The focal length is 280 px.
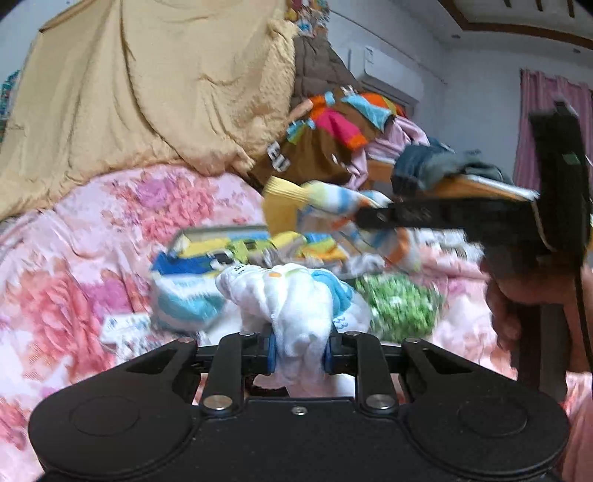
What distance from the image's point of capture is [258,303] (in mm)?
125

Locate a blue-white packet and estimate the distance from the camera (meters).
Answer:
(185,300), 0.239 meters

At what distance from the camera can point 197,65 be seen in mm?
926

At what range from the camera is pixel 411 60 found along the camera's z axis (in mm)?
1948

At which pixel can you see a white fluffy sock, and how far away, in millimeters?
[297,297], 124 millimeters

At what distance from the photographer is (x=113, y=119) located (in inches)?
28.05

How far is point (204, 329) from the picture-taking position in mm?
259

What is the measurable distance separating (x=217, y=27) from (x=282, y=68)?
0.508m

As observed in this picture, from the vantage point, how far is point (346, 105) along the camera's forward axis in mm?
797

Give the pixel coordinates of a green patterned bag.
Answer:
[399, 307]

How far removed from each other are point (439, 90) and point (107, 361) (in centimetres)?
331.9

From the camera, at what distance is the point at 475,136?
229.4cm

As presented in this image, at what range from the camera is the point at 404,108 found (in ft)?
6.830

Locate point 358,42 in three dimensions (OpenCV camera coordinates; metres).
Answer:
(0.430, -1.564, 1.564)

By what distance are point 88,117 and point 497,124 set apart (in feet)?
10.507

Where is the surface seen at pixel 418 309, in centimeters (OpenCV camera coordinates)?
(15.1, 6.9, 32.9)

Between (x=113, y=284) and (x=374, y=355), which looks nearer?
(x=374, y=355)

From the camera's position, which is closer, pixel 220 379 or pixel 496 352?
pixel 220 379

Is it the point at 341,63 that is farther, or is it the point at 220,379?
the point at 341,63

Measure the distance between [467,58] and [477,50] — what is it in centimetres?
16.9
